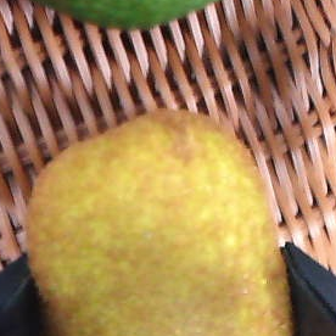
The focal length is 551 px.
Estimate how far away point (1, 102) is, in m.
0.142
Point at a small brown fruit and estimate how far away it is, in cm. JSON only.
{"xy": [158, 262], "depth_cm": 9.8}
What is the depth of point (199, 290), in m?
0.099
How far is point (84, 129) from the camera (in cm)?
14.5
